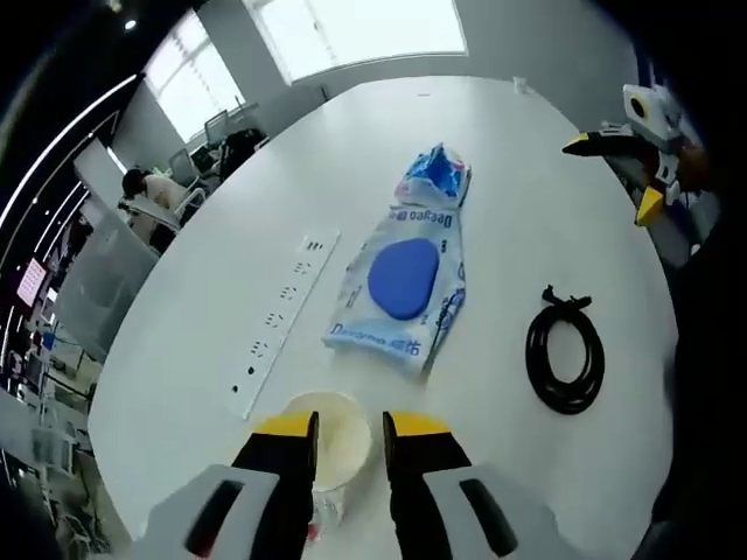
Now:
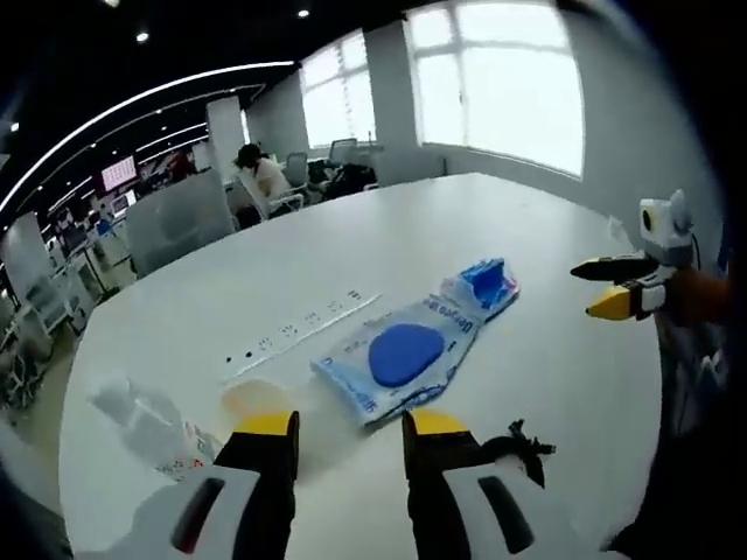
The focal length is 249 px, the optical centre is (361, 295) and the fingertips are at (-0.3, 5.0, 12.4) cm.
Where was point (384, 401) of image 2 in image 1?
[423, 335]
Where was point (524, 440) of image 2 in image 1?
[563, 303]
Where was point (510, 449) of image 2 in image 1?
[557, 316]
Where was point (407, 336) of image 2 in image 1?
[398, 257]
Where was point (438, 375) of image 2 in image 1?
[449, 280]
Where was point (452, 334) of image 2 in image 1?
[437, 234]
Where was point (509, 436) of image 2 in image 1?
[550, 305]
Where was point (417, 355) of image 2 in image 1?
[421, 270]
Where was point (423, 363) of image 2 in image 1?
[430, 275]
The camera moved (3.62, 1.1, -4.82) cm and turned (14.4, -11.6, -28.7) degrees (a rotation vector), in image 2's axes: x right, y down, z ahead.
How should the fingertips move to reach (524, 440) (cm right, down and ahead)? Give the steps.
In image 1: (563, 303)
Lens distortion: too large to triangulate
Estimated depth ≈ 18.5 cm
Right of the camera ≈ 17.1 cm
Down from the camera ≈ 15.2 cm
Offset = (right, down, depth) − fingertips = (17.1, 15.2, 18.5) − (-0.3, 5.0, 12.4) = (17.4, 10.2, 6.1) cm
Would the fingertips close on that exact spot? no
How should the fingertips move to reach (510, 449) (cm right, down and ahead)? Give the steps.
In image 1: (557, 316)
Lens distortion: too large to triangulate
Estimated depth ≈ 18.5 cm
Right of the camera ≈ 15.4 cm
Down from the camera ≈ 15.9 cm
Offset = (right, down, depth) − fingertips = (15.4, 15.9, 18.5) − (-0.3, 5.0, 12.4) = (15.7, 10.9, 6.1) cm
Would the fingertips close on that exact spot? no
